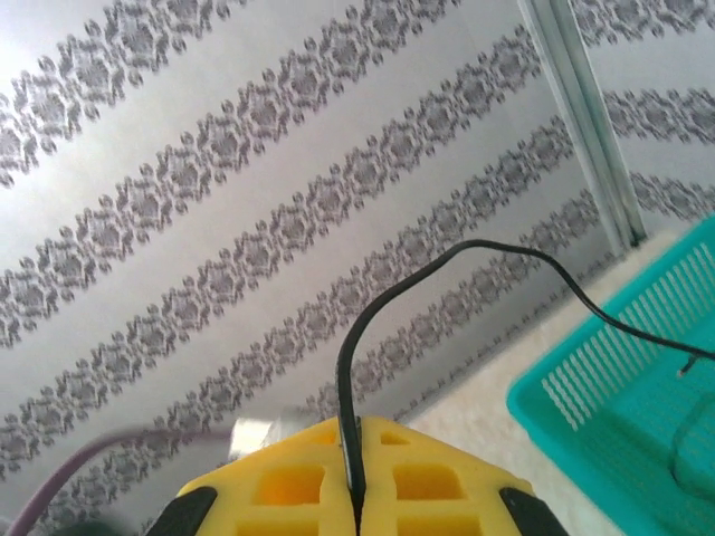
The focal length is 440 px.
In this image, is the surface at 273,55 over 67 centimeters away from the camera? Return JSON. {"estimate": false}
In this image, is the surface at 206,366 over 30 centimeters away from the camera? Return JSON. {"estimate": true}
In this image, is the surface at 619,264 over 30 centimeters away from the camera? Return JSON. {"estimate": true}
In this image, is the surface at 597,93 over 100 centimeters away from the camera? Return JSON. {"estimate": false}
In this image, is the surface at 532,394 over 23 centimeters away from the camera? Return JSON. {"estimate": true}
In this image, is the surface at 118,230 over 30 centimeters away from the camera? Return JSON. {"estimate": true}
